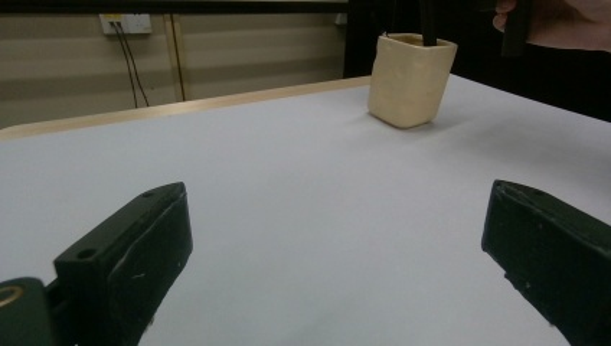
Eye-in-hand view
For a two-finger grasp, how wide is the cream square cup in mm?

97

